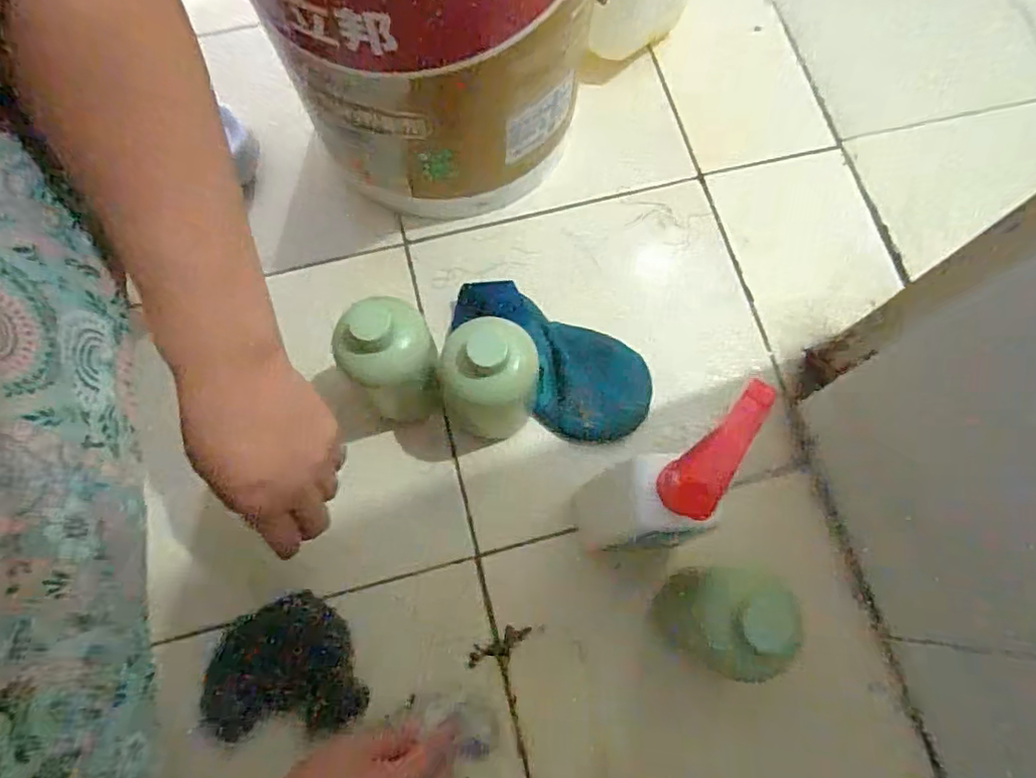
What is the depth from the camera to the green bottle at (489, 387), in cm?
47.7
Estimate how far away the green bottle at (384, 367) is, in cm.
47.9
